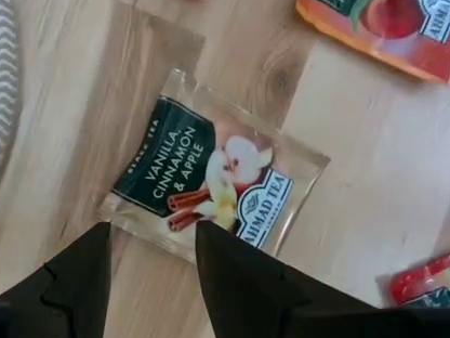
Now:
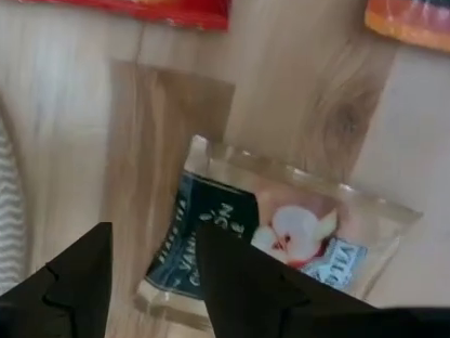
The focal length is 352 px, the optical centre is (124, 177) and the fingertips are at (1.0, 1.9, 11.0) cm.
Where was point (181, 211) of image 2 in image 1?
[153, 129]
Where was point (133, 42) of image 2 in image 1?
out of view
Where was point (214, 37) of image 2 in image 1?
[195, 1]
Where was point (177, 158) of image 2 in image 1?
[156, 85]
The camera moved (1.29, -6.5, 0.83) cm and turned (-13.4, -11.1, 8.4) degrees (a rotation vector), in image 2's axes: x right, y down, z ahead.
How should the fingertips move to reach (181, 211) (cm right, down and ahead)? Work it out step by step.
In image 1: (153, 129)
Lens distortion: small
Corrected for the turn = (153, 129) rotated by (13.4, 11.1, -8.4) degrees = (213, 28)
Shift in y = 28 - 211 = -183 px
Pixels from centre = 28 - 177 = -149 px
Depth = (focal length * move down - pixels from centre * move ahead) / shift = (352 * (-6.5) - (-149) * 0.83) / (-183) = (-2288 - (-123.67)) / (-183) = -2164.33 / (-183) = 11.8 cm
Right of the camera = (x - centre x) * depth / focal length = (181 - 124) * 11.8 / 352 = 1.9 cm
Down from the camera = (y - centre y) * depth / focal length = (211 - 177) * 11.8 / 352 = 1.1 cm
Offset = (right, down, depth) - fingertips = (1.9, 1.1, 11.8) - (1.0, 1.9, 11.0) = (0.9, -0.8, 0.8) cm
Between the fingers? maybe
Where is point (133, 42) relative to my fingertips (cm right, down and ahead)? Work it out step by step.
In image 1: out of view, so can't triangulate
Estimated depth ≈ 10.8 cm
Right of the camera = (x - centre x) * depth / focal length = (133 - 124) * 10.8 / 352 = 0.3 cm
Down from the camera = (y - centre y) * depth / focal length = (42 - 177) * 10.8 / 352 = -4.1 cm
Offset = (right, down, depth) - fingertips = (0.3, -4.1, 10.8) - (1.0, 1.9, 11.0) = (-0.7, -6.0, -0.2) cm
Between the fingers? no
